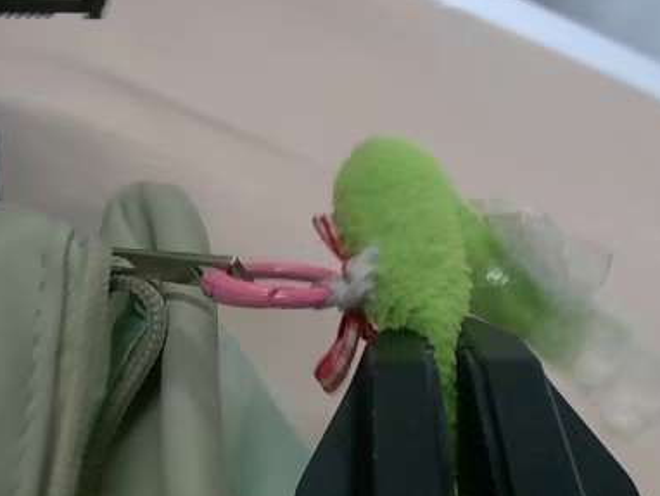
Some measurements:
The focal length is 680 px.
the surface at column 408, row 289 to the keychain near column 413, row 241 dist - 10 mm
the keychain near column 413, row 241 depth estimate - 100 mm
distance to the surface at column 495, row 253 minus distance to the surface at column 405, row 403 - 50 mm
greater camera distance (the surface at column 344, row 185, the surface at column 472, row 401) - The surface at column 344, row 185
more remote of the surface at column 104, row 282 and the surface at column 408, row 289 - The surface at column 104, row 282
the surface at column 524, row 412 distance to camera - 71 mm
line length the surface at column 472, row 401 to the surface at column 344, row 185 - 52 mm
